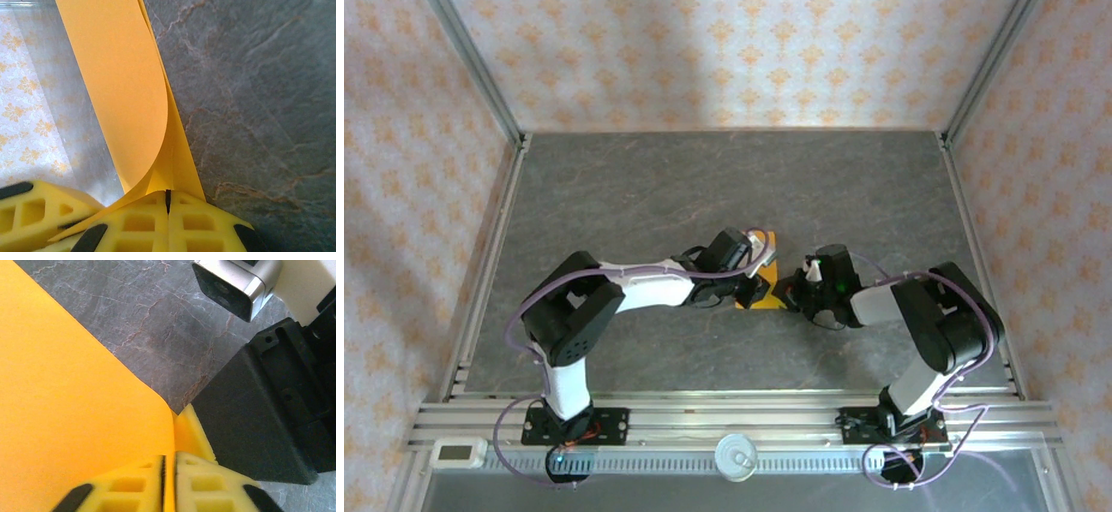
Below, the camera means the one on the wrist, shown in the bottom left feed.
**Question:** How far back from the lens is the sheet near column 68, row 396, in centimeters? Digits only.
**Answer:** 11.6

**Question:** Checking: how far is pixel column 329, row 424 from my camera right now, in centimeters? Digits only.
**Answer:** 8.0

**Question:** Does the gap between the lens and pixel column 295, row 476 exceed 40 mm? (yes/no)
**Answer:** Yes

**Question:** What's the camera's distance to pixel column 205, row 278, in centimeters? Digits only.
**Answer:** 11.8

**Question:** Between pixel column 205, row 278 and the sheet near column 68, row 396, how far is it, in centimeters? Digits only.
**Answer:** 10.3

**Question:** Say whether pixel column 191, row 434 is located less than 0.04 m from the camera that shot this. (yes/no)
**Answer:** No

